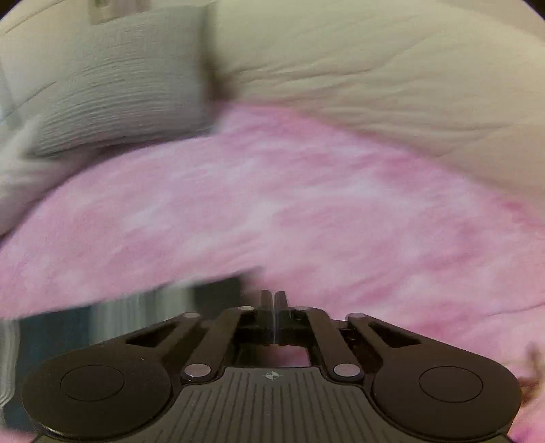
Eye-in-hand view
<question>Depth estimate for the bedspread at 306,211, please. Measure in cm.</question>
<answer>23.7</answer>
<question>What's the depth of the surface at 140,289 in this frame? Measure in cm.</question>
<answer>20.6</answer>
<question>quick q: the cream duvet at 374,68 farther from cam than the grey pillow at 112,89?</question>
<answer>no</answer>
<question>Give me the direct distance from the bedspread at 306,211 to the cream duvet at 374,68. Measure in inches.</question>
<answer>9.6</answer>
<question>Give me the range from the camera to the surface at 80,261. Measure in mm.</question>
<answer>243</answer>
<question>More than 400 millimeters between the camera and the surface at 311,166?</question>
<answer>no</answer>
